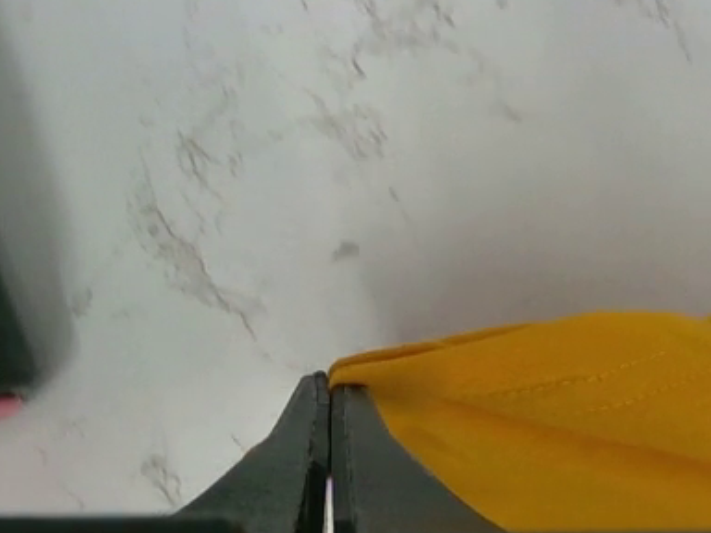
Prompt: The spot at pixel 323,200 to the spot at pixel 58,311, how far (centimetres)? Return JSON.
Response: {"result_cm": 11.9}

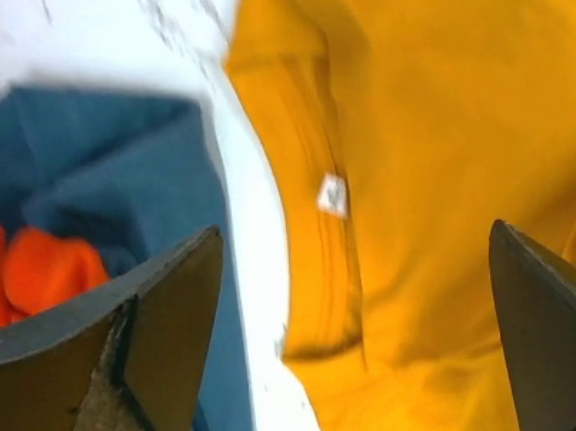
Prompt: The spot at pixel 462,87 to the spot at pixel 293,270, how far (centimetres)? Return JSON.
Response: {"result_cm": 11.0}

